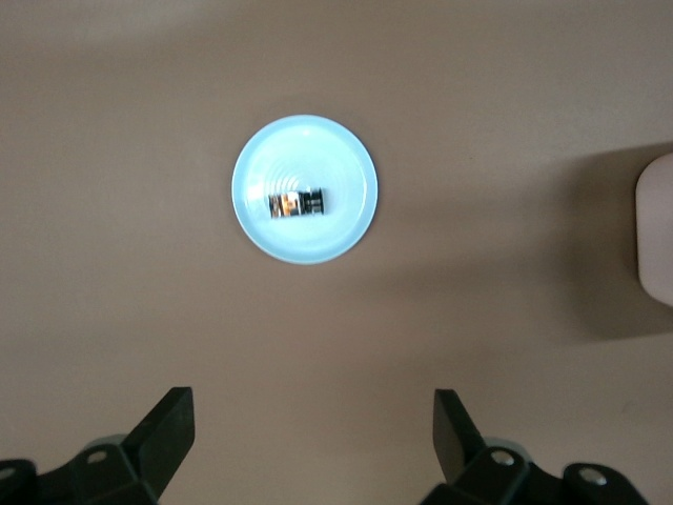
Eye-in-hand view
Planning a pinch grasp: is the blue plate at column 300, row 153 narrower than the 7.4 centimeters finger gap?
No.
